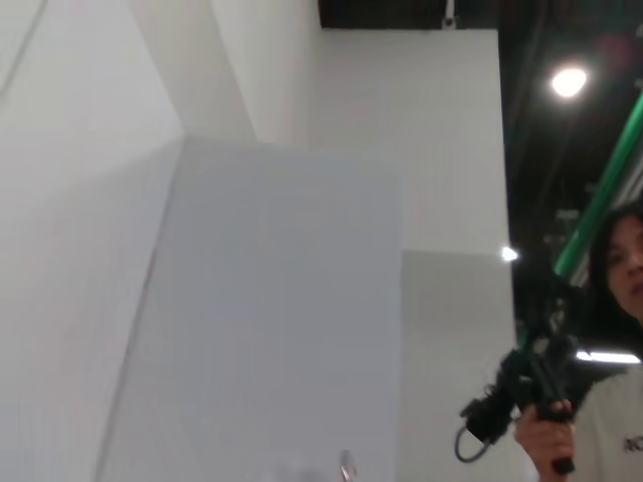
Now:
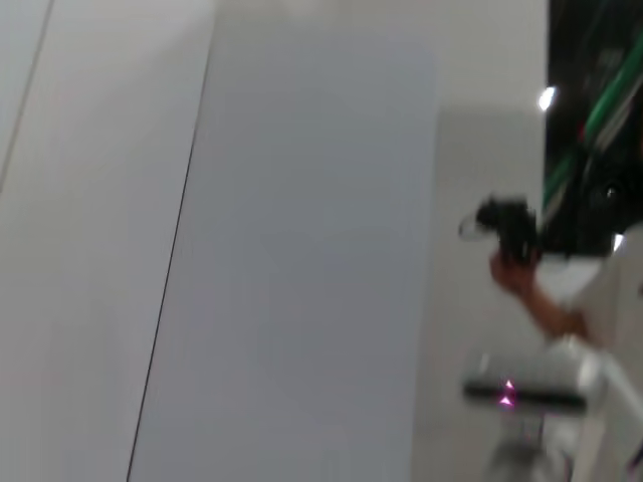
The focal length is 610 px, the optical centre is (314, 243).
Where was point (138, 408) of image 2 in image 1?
out of view
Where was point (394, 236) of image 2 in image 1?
[362, 366]
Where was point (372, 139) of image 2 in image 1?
[337, 264]
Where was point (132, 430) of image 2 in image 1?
out of view
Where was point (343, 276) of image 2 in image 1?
[306, 410]
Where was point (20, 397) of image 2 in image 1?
out of view
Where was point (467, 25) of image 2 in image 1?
[430, 177]
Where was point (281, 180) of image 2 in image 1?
[242, 305]
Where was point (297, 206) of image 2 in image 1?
[258, 332]
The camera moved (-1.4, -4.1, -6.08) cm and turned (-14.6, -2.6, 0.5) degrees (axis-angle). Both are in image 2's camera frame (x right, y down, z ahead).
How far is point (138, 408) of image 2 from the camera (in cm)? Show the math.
Same point in image 1: out of view, so can't triangulate
Estimated depth ~ 88.6 cm
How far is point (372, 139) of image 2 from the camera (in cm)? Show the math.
Same point in image 1: (337, 264)
Lens distortion: small
Without the rotation = (337, 264) rotated by (14.6, 2.6, -0.5) degrees = (365, 106)
Parallax in y = 106 - 139 = -33 px
Pixels from centre = 106 - 243 = -137 px
Depth = (focal length * move down - pixels from centre * move ahead) / parallax = (610 * (-4.1) - (-137) * (-6.08)) / (-33) = (-2501 - 832.96) / (-33) = -3333.96 / (-33) = 101.0 cm
